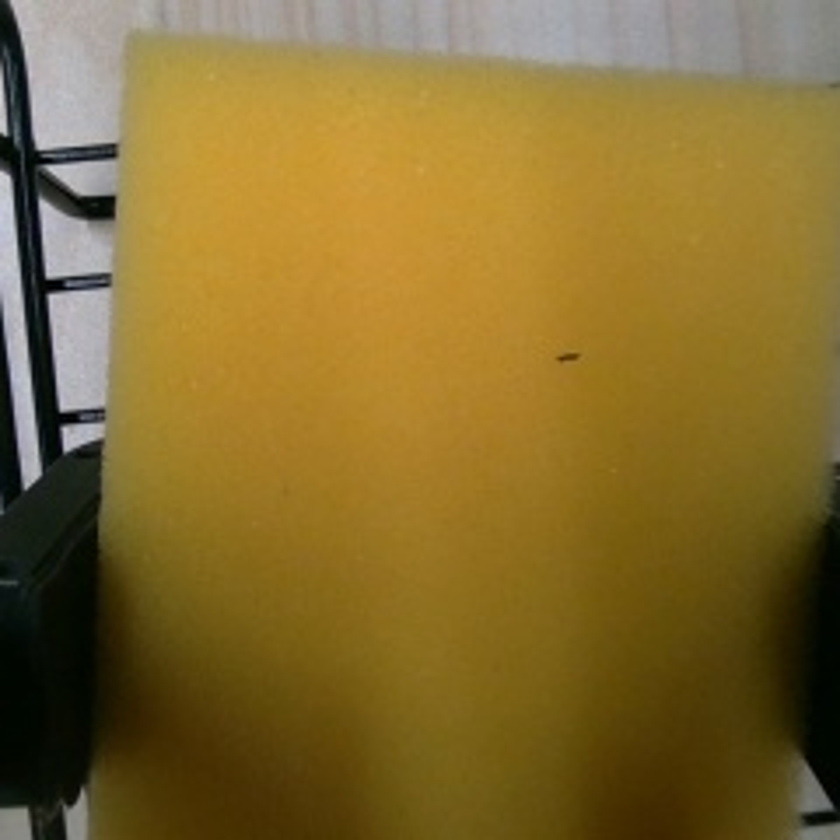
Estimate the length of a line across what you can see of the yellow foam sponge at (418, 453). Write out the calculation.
Physical span ~ 6.2 cm
Edge pixels: (105, 436), (829, 476)
Span in pixels = sqrt((829 - 105)**2 + (476 - 436)**2) = 725 px
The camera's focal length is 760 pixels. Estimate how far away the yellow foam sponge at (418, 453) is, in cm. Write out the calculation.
Distance = focal length * physical span / span in pixels = 760 * 6.2 / 725 = 6.5 cm
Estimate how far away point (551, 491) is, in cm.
6.0
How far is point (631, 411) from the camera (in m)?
0.060
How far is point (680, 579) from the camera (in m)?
0.062
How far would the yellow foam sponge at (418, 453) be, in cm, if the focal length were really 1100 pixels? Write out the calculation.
Distance = focal length * physical span / span in pixels = 1100 * 6.2 / 725 = 9.4 cm
